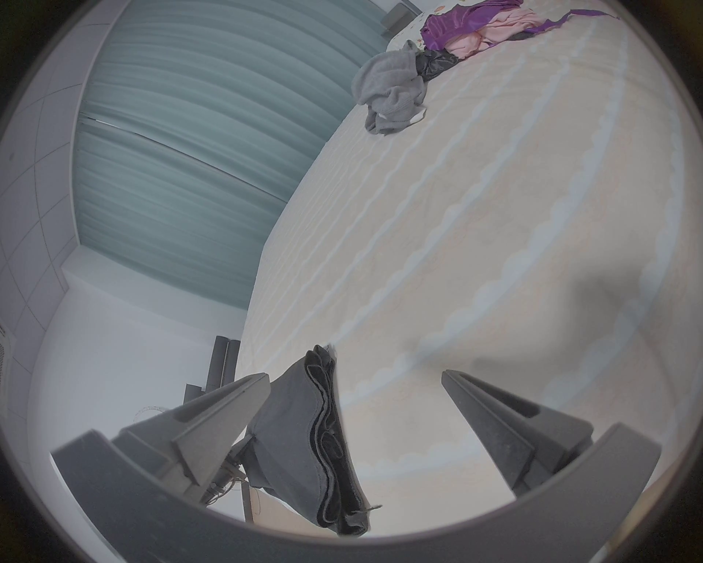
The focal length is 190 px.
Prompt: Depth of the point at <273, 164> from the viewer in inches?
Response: approximately 50.2 inches

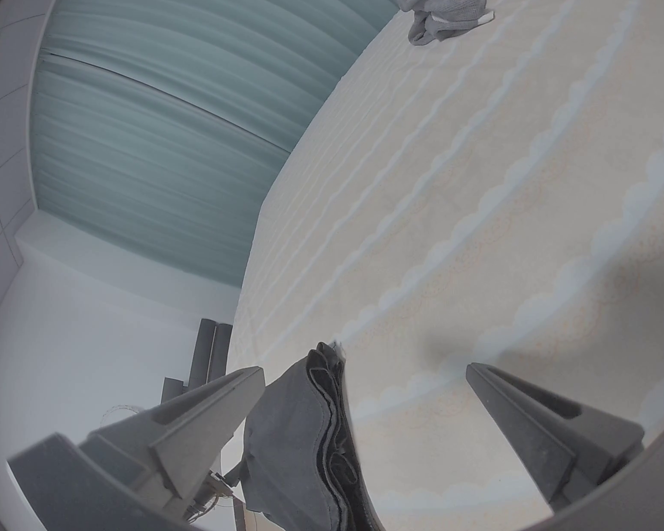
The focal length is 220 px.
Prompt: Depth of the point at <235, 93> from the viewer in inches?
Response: approximately 44.8 inches

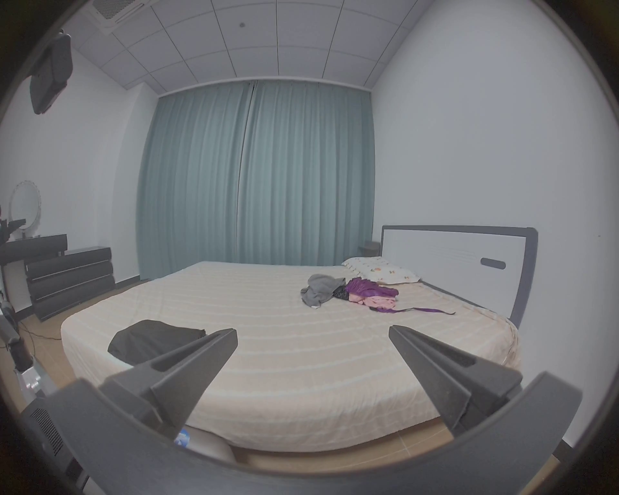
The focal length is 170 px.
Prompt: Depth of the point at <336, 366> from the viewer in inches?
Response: approximately 16.2 inches

